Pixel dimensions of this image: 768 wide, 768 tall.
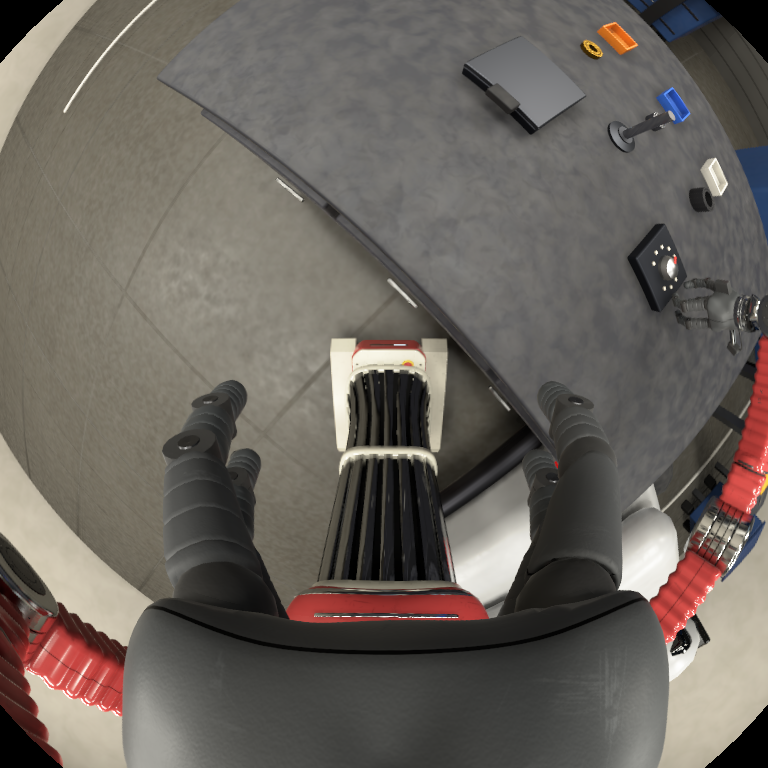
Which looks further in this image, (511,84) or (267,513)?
(267,513)

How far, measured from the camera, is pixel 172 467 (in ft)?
0.20

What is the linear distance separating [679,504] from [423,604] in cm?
337.6

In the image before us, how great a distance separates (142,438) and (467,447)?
2.09m

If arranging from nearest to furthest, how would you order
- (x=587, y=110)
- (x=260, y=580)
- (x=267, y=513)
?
(x=260, y=580) → (x=587, y=110) → (x=267, y=513)

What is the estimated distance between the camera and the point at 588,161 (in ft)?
1.11

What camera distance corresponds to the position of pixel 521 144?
1.121 ft

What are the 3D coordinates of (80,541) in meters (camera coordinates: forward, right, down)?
(2.322, -4.415, 2.291)

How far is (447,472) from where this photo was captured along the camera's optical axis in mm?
1577

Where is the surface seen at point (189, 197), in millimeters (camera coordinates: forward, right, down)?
(1070, -961, -921)

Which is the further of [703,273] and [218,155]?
[218,155]

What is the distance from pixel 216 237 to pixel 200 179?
344 millimetres

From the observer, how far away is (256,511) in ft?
5.68

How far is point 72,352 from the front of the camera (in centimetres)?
135.5

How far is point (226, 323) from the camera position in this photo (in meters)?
1.30

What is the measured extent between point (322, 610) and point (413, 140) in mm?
708

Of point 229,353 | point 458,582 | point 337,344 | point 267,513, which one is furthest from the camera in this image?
point 267,513

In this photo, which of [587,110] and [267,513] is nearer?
[587,110]

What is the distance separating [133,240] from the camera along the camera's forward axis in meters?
1.12

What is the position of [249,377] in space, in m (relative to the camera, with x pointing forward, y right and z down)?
(1.401, -0.670, -0.032)

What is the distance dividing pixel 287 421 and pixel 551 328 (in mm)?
1323

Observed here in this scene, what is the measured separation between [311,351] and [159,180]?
1.30m

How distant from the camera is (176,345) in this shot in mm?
1343
